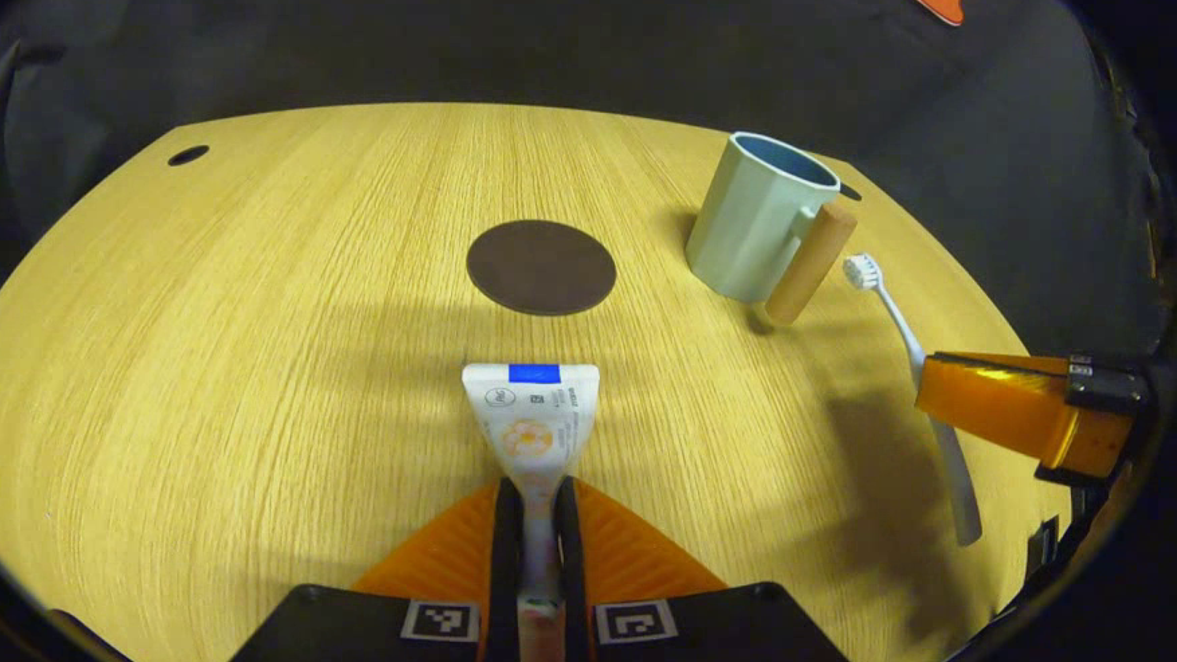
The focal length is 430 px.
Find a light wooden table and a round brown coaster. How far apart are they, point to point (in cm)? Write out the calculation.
Light wooden table: at (240, 348), depth: about 19.8 cm
Round brown coaster: at (540, 267), depth: about 26.9 cm
Offset across the image: about 17.6 cm
Depth offset = 26.9 - 19.8 = 7.1 cm
Total distance = sqrt(offset across the image^2 + depth offset^2) = sqrt(17.6^2 + 7.1^2) = 19.0 cm
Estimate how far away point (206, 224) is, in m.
0.269
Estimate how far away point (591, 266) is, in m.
0.275
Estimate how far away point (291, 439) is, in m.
0.168
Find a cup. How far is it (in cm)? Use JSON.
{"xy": [757, 214], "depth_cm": 22.0}
